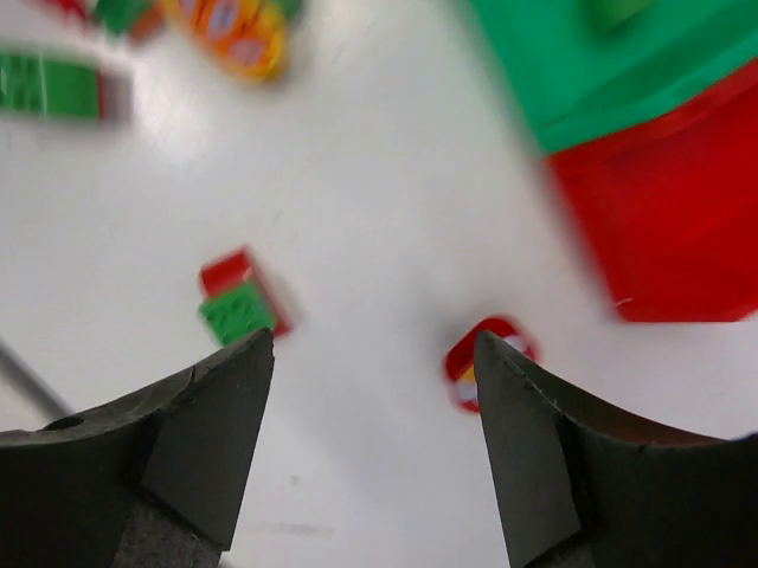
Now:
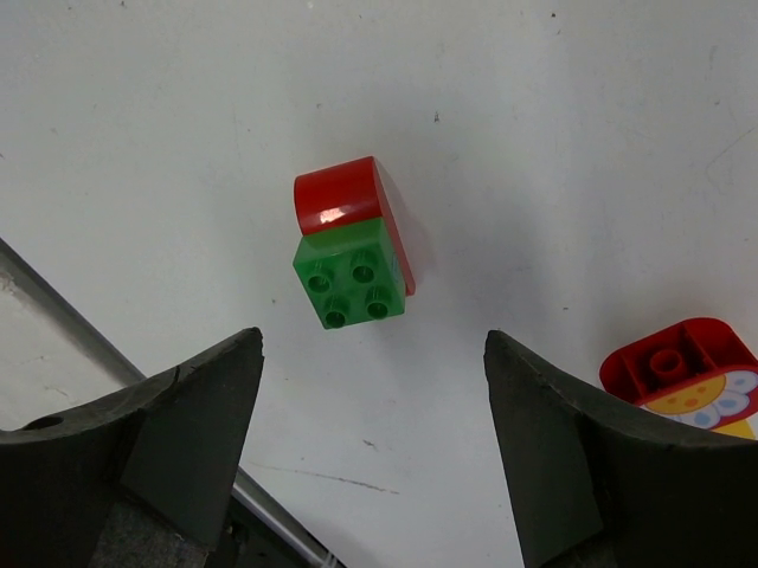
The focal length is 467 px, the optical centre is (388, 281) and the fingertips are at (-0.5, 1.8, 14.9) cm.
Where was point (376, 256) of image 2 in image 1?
[251, 297]
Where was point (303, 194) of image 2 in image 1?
[206, 275]
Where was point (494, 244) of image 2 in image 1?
[341, 288]
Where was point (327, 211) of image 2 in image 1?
[222, 281]
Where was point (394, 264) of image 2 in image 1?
[268, 305]
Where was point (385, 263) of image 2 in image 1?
[257, 301]
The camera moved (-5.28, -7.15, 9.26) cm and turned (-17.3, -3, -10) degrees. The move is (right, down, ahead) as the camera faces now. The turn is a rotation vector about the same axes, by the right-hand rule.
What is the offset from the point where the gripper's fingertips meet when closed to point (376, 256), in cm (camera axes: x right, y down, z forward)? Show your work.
Same point in image 1: (251, 297)
Lens distortion: small
Without the rotation = (251, 297) rotated by (17.3, 3, 10) degrees = (284, 131)
Shift in y = 131 - 256 = -125 px
Pixels from centre = 131 - 281 = -150 px
Depth = (focal length * move down - pixels from centre * move ahead) / shift = (467 * (-7.15) - (-150) * 9.26) / (-125) = (-3339.05 - (-1389)) / (-125) = -1950.05 / (-125) = 15.6 cm
Right of the camera = (x - centre x) * depth / focal length = (376 - 388) * 15.6 / 467 = -0.4 cm
Down from the camera = (y - centre y) * depth / focal length = (256 - 281) * 15.6 / 467 = -0.8 cm
From the fingertips = (right, down, depth) - fingertips = (-0.4, -0.8, 15.6) - (-0.5, 1.8, 14.9) = (0.1, -2.6, 0.7) cm
Would closing now pinch that exact spot? no
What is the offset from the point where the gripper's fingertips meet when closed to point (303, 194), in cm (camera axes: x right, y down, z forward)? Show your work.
Same point in image 1: (206, 275)
Lens distortion: small
Without the rotation = (206, 275) rotated by (17.3, 3, 10) degrees = (240, 99)
Shift in y = 99 - 194 = -95 px
Pixels from centre = 99 - 281 = -182 px
Depth = (focal length * move down - pixels from centre * move ahead) / shift = (467 * (-7.15) - (-182) * 9.26) / (-95) = (-3339.05 - (-1685.32)) / (-95) = -1653.73 / (-95) = 17.4 cm
Right of the camera = (x - centre x) * depth / focal length = (303 - 388) * 17.4 / 467 = -3.2 cm
Down from the camera = (y - centre y) * depth / focal length = (194 - 281) * 17.4 / 467 = -3.2 cm
From the fingertips = (right, down, depth) - fingertips = (-3.2, -3.2, 17.4) - (-0.5, 1.8, 14.9) = (-2.7, -5.0, 2.5) cm
Would closing now pinch that exact spot? no
